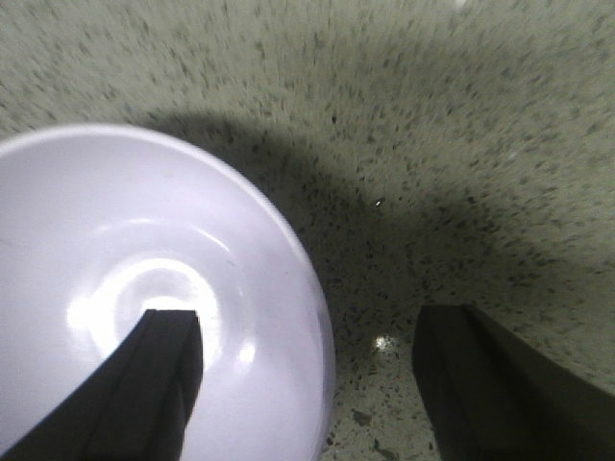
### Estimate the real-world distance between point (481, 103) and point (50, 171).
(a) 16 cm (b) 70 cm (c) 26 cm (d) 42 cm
(a)

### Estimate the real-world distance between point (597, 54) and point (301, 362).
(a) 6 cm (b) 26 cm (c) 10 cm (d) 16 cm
(d)

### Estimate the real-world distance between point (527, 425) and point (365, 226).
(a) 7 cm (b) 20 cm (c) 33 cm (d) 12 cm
(d)

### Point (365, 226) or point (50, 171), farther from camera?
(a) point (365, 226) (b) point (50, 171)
(a)

